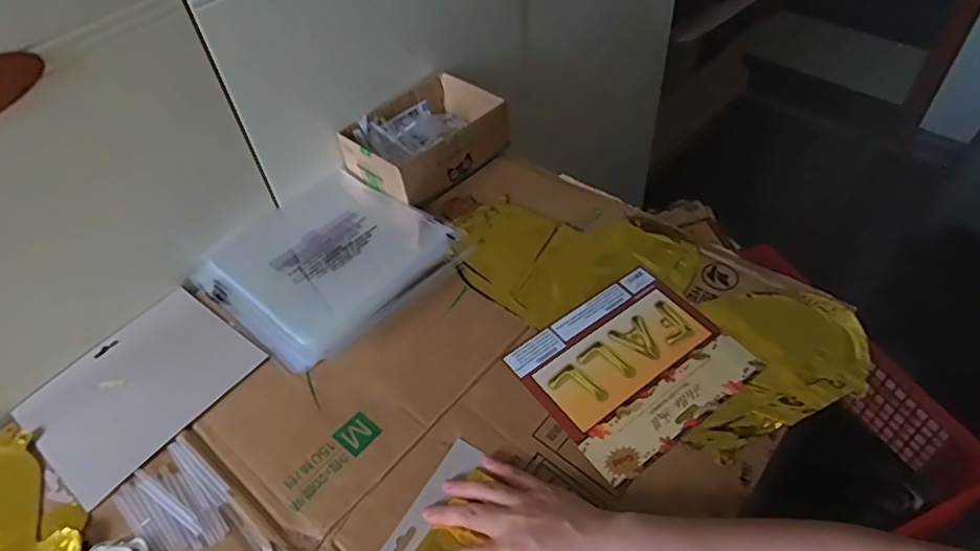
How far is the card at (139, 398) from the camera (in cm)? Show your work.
Edges: (48, 465), (220, 317)
Real size ≈ 22.4 cm
Size in pixels = √((220 - 48)² + (465 - 317)²) = 227 px
Focal length ≈ 600 px
Depth = focal length × real size / size in pixels = 600 × 22.4 / 227 = 59.2 cm
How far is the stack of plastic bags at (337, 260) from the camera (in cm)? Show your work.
Edges: (250, 337), (408, 205)
Real size ≈ 23.5 cm
Size in pixels = √((408 - 250)² + (337 - 205)²) = 206 px
Depth = focal length × real size / size in pixels = 600 × 23.5 / 206 = 68.4 cm
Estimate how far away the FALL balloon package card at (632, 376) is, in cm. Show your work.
Edges: (566, 433), (705, 317)
Real size ≈ 17.4 cm
Size in pixels = √((705 - 566)² + (433 - 317)²) = 181 px
Depth = focal length × real size / size in pixels = 600 × 17.4 / 181 = 57.7 cm
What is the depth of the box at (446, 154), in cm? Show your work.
Edges: (361, 181), (495, 95)
Real size ≈ 20.8 cm
Size in pixels = √((495 - 361)² + (181 - 95)²) = 159 px
Depth = focal length × real size / size in pixels = 600 × 20.8 / 159 = 78.5 cm
